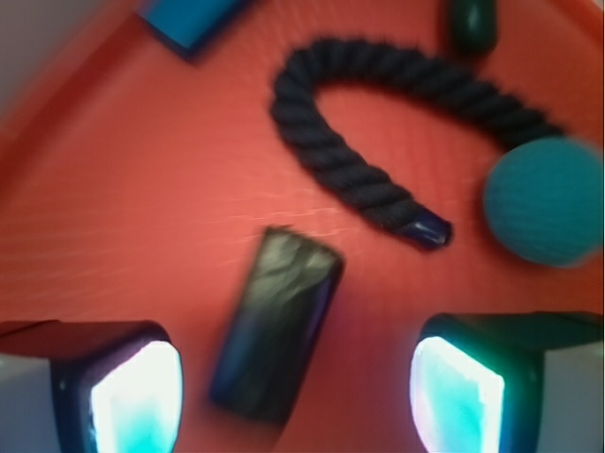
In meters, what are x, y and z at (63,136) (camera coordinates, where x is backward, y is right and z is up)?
(-0.135, -0.102, 0.043)

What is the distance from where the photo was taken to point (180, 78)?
13.5 centimetres

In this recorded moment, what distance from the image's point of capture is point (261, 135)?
0.129 meters

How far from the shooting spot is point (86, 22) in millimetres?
132

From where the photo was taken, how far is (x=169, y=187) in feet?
0.422

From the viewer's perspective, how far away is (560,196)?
0.087 m

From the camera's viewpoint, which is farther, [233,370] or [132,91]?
[132,91]

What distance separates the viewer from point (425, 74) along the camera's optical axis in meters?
0.118

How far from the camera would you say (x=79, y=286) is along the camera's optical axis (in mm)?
125

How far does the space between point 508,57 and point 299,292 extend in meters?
0.138

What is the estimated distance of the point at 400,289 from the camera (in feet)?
0.382

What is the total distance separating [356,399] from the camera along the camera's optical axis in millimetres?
112

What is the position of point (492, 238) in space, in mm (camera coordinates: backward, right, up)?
(-117, 79, -3)

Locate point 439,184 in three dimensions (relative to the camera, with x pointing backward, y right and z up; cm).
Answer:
(-12.1, 6.0, 1.8)

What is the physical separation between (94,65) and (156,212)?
0.075m

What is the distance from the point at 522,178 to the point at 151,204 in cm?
13.5

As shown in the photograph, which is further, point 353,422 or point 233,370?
point 353,422

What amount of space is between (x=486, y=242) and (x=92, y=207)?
16.1 cm

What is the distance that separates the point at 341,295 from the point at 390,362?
0.100 feet

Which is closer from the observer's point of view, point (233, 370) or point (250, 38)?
point (233, 370)

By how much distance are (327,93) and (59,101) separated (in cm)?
11.9
